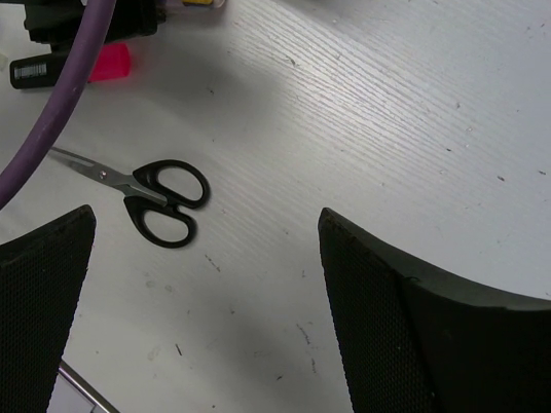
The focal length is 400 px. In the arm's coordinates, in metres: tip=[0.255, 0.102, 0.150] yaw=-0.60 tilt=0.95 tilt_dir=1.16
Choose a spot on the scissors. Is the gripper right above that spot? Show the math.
Scissors: at (147, 194)
Where the gripper would land: (264, 204)
Gap right in the image ≈ -0.087 m
Gap up in the image ≈ 0.006 m
Image right, in the arm's axes = (cos(yaw), sin(yaw)) = (cos(-0.60), sin(-0.60)) = (0.825, -0.565)
Image up, in the arm's axes = (-sin(yaw), cos(yaw)) = (0.565, 0.825)
Move = gap right × image right + gap up × image up = -0.087 × (0.825, -0.565) + 0.006 × (0.565, 0.825) = (-0.068, 0.054) m
Goal = tip + move = (0.255, 0.102) + (-0.068, 0.054) = (0.187, 0.156) m
Distance to move = √((-0.068)² + 0.054²) = 0.087 m
Lined up (within 0.02 m)? 0.087 ≥ 0.02, so no
